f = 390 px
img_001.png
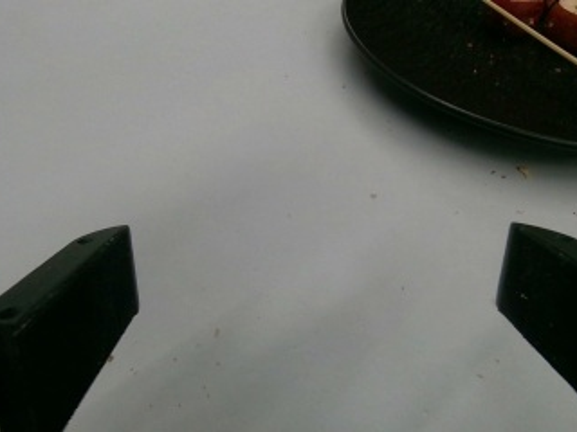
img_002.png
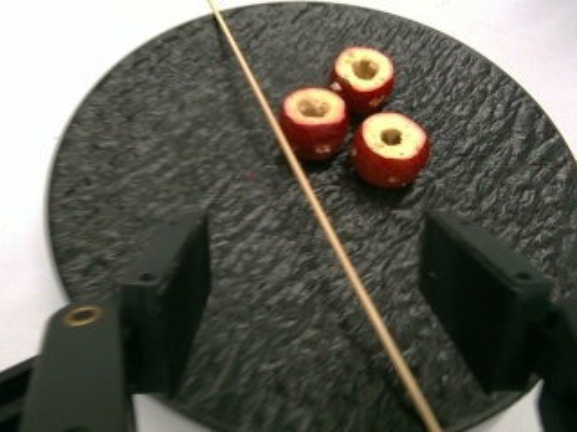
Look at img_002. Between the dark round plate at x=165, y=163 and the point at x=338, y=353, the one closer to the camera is the point at x=338, y=353.
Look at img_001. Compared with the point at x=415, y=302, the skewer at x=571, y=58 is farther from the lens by 7.1 centimetres.
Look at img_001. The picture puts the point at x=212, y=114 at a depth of 19.4 centimetres.
